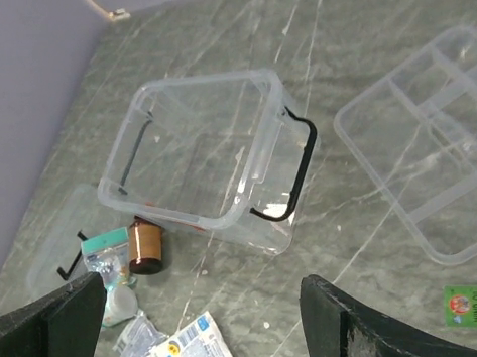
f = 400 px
The lateral shift required before the jaws line up with the black handle at x=295, y=191 is 3.1 inches right.
The forward distance from the fingertips along the tool axis to the black handle at x=295, y=191 is 7.5 inches.
